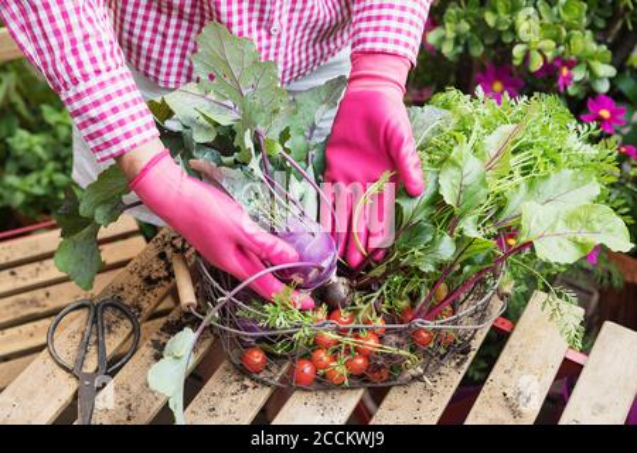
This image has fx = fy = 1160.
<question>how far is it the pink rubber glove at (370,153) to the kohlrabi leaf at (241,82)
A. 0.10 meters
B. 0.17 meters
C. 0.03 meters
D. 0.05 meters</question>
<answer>B</answer>
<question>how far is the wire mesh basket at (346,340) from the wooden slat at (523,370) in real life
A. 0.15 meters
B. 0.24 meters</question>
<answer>B</answer>
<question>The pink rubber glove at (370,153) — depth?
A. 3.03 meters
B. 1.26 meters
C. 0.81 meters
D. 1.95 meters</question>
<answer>B</answer>
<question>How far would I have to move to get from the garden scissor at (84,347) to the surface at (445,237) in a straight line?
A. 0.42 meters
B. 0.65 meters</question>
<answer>A</answer>
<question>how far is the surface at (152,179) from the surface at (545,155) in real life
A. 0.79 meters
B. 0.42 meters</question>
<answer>B</answer>
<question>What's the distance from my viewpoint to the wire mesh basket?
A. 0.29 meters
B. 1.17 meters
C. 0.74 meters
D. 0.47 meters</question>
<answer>B</answer>
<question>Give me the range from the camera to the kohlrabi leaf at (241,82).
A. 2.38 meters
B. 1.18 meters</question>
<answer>B</answer>
